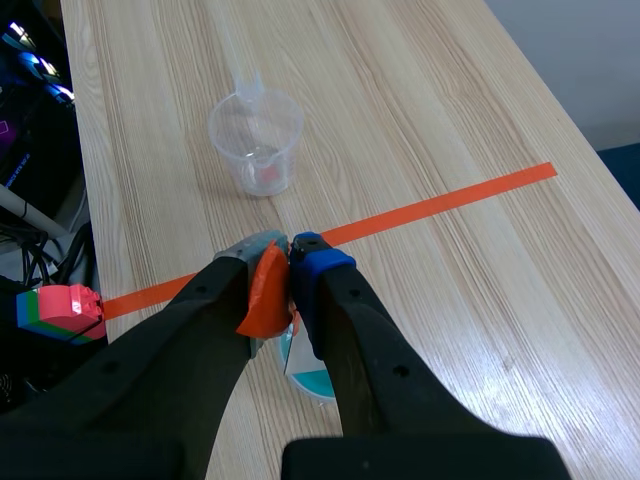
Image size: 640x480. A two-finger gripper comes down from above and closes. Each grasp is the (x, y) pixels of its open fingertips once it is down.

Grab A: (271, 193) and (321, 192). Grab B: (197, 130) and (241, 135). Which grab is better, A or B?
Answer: B

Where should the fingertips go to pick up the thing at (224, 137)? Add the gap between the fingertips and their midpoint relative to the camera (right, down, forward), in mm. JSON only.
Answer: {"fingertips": [[275, 134], [321, 134]], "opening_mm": 49, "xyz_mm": [-30, -110, 417]}

